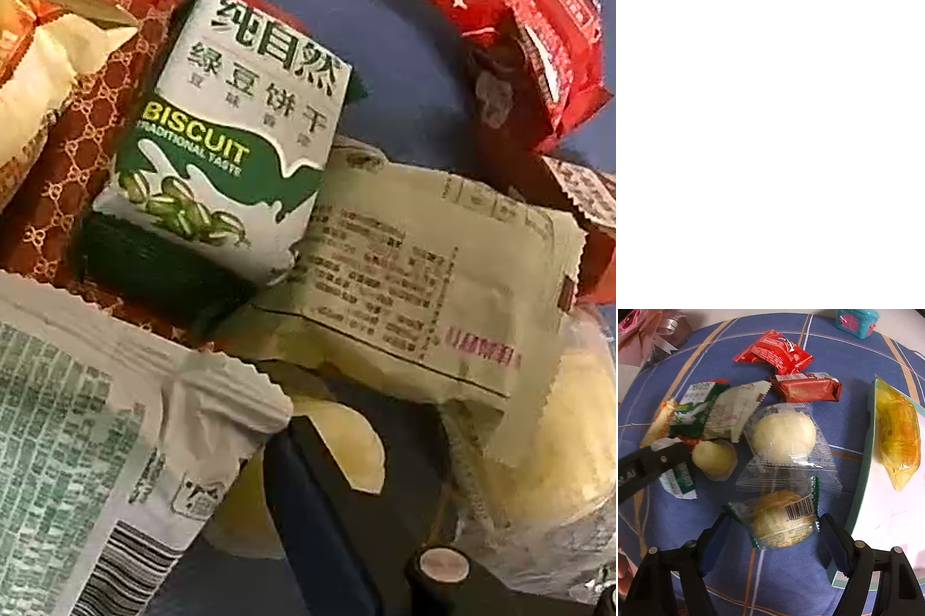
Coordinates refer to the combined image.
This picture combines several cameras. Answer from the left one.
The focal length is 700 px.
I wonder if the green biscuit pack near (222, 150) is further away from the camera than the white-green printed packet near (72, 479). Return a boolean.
true
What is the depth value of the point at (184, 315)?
approx. 146 mm
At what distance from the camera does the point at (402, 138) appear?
approx. 206 mm
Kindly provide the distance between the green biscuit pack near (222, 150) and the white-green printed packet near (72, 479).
approx. 69 mm
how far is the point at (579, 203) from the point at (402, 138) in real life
approx. 57 mm
